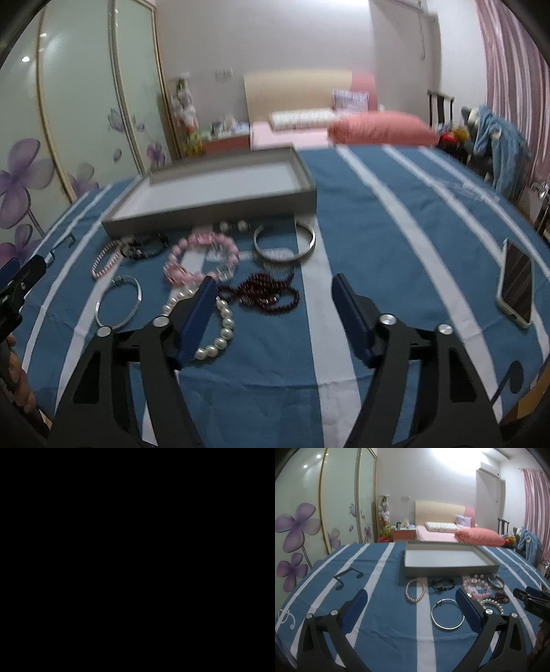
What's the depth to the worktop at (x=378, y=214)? roughly 253 mm
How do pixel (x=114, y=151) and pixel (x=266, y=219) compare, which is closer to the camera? pixel (x=266, y=219)
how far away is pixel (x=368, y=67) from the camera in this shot roughly 1787 mm
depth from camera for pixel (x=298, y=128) roughly 1755 mm
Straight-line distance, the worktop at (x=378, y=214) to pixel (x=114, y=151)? roughly 1582 mm
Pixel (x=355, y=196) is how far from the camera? roughly 288 mm
